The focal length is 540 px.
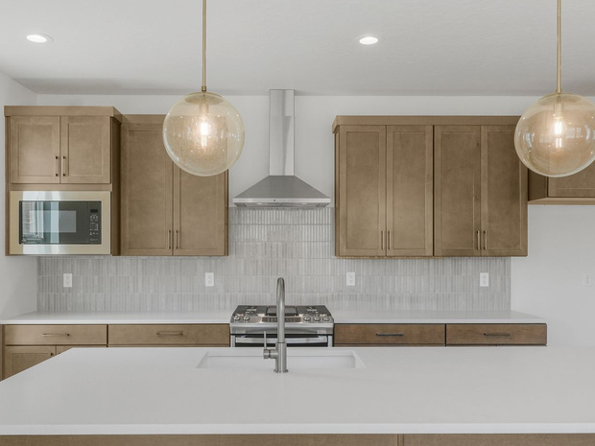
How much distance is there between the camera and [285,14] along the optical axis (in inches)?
114

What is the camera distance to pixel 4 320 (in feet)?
11.8

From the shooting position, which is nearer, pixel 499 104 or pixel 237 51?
pixel 237 51

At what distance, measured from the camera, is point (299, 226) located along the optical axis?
14.2ft

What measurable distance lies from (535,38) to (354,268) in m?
2.01

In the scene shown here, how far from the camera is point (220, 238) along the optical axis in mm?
4008

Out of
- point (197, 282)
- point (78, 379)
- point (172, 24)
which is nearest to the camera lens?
point (78, 379)

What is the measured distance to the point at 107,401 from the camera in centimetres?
162

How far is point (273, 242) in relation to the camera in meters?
4.32

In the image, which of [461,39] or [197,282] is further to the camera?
[197,282]

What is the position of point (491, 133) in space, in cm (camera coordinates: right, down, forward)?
(143, -65, 407)

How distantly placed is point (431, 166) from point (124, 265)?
8.22 ft

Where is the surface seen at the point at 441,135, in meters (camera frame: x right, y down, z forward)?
(1.06, -0.63, 4.05)

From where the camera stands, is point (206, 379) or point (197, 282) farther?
point (197, 282)

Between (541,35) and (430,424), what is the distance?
2602 mm

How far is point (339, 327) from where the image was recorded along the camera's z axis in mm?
3692

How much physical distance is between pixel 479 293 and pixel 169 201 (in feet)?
8.35

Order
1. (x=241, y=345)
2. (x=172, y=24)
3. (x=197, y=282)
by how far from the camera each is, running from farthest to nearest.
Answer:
(x=197, y=282)
(x=241, y=345)
(x=172, y=24)

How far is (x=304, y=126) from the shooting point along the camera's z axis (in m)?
4.39

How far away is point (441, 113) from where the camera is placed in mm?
4389

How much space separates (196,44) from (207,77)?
64cm

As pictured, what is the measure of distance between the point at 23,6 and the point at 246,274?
2.37m

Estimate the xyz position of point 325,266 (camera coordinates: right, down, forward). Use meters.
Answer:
(0.22, 0.35, 4.32)
